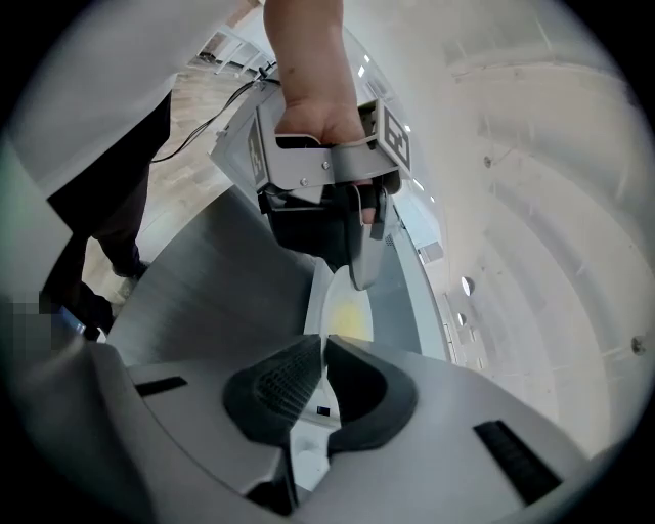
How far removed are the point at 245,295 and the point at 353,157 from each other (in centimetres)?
25.8

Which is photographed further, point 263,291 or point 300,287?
point 300,287

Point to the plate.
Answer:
(343, 307)

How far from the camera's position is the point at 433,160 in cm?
248.7

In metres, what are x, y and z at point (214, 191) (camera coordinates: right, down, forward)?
(-0.223, -0.141, 0.257)

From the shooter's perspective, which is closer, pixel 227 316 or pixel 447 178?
pixel 227 316

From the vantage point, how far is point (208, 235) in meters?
0.226

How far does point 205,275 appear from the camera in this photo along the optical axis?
0.666 ft

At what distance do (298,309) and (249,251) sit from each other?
16.5 centimetres

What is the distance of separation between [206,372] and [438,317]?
31.6cm

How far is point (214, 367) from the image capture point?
162 millimetres

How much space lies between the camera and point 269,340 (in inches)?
9.99

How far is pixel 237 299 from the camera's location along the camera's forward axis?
0.773 ft

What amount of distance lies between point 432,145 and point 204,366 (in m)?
3.978

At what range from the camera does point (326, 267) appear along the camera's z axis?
41.3cm

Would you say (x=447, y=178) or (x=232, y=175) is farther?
(x=447, y=178)

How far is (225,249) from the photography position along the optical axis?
24.7cm

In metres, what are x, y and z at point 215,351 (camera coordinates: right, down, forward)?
(-0.156, 0.127, 0.174)
